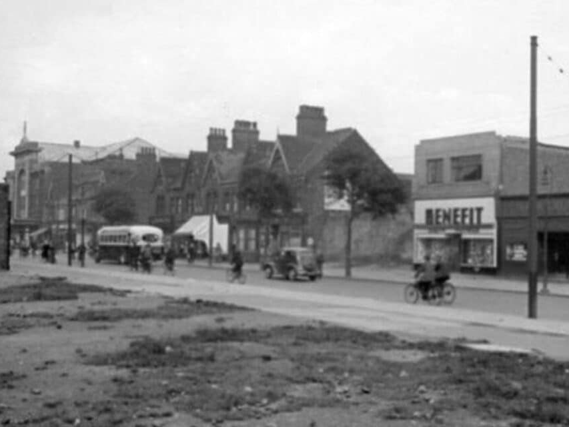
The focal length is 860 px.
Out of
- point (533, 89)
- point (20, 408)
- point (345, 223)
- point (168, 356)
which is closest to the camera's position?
point (20, 408)

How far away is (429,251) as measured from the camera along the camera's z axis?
58.6 m

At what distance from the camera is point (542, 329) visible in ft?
69.7

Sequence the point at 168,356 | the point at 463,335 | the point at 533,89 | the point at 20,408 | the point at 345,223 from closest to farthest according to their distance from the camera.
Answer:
1. the point at 20,408
2. the point at 168,356
3. the point at 463,335
4. the point at 533,89
5. the point at 345,223

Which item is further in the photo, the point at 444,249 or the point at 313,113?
the point at 313,113

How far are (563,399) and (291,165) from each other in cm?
5991

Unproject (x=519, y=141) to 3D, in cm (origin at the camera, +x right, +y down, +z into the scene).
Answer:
(1495, -457, 5472)

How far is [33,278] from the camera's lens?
1554 inches

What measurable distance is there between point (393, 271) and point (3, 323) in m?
42.6

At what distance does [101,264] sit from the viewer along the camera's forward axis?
67419 mm

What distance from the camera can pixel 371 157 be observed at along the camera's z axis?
196 ft

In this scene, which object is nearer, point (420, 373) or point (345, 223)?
point (420, 373)

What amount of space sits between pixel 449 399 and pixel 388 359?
12.2ft

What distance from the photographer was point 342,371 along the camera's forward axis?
486 inches

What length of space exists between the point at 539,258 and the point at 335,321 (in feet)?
101

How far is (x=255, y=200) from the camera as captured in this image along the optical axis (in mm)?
62085

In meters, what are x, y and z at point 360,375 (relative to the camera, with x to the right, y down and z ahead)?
(1.06, 2.25, 11.97)

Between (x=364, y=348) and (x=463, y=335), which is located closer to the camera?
(x=364, y=348)

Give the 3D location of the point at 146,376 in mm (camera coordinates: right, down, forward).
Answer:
(-1813, 2143, 11382)

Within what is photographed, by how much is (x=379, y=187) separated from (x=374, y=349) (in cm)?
3611

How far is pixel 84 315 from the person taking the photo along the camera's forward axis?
20.8m

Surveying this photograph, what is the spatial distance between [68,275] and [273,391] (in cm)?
3609

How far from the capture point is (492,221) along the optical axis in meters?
53.3
